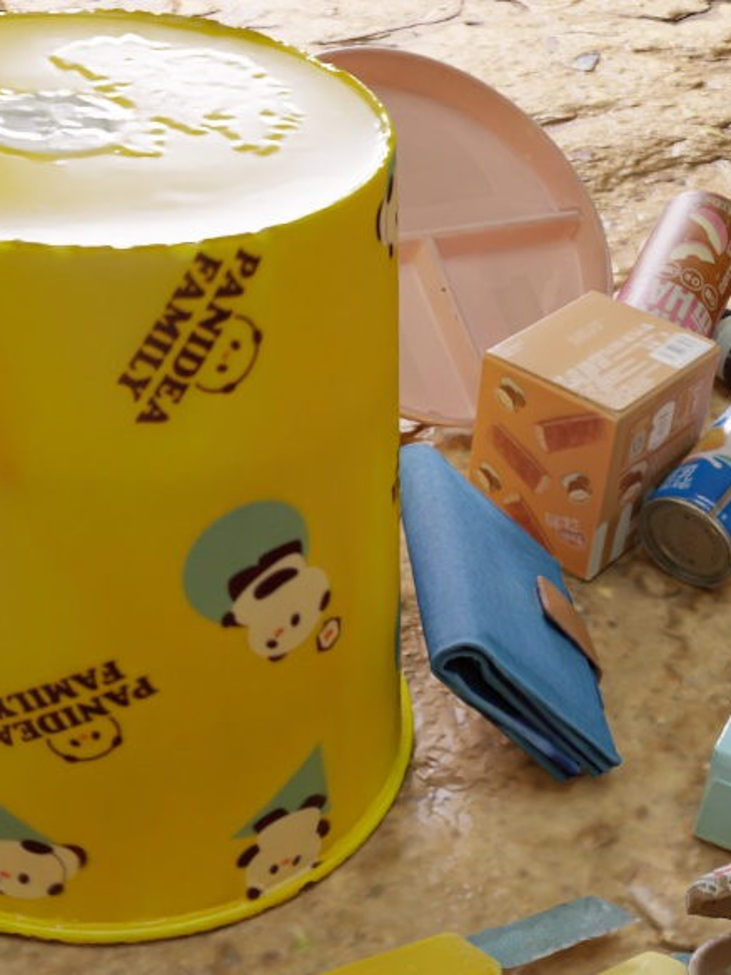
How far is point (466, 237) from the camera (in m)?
0.817
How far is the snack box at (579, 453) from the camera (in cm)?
73.8
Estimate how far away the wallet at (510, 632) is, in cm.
63.3
